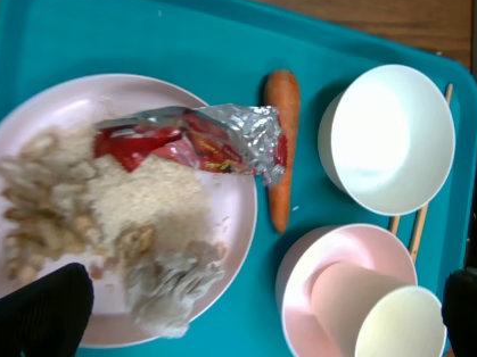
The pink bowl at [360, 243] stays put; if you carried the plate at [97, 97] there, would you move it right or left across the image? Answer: Right
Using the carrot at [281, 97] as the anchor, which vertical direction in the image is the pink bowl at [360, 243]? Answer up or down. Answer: Down
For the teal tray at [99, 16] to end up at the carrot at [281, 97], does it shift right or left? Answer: Right
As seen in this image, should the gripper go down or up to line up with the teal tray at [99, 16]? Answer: Up
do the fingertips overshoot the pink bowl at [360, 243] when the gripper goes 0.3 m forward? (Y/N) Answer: Y
